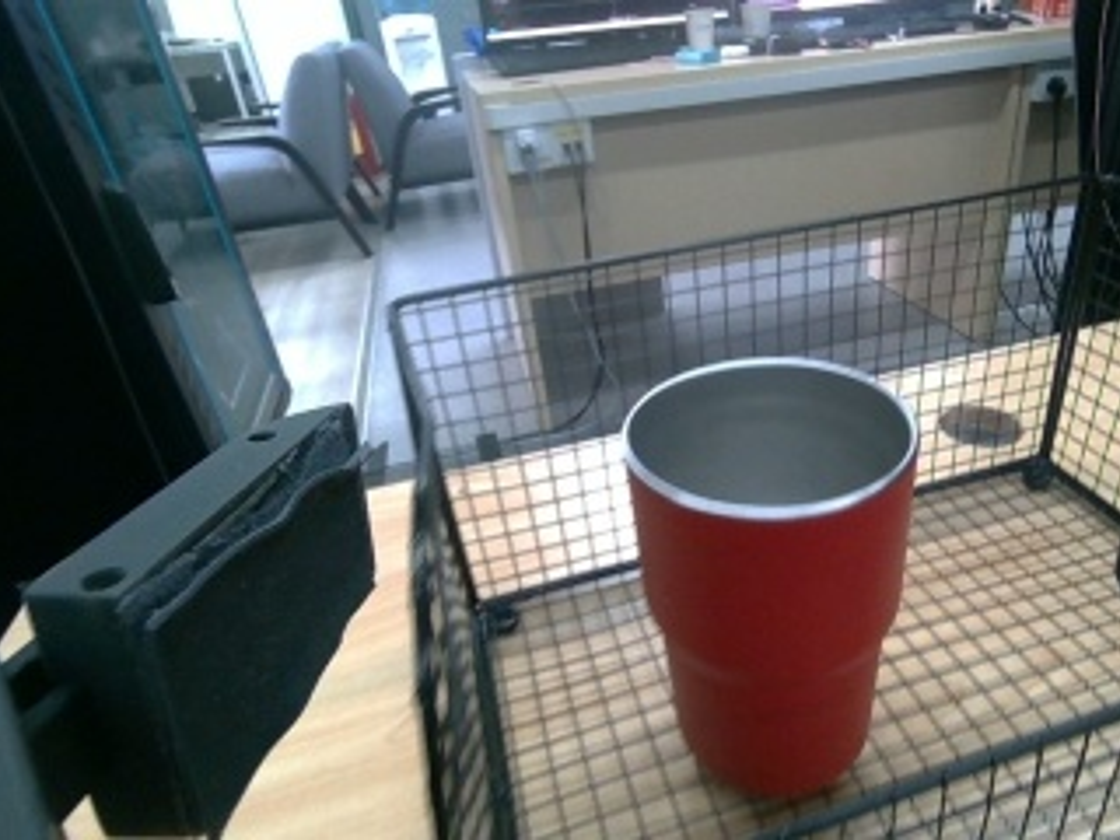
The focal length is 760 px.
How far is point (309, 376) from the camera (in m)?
2.08
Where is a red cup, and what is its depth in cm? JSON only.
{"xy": [771, 442], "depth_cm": 26.3}
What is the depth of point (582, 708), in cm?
31.0
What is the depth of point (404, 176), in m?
3.32
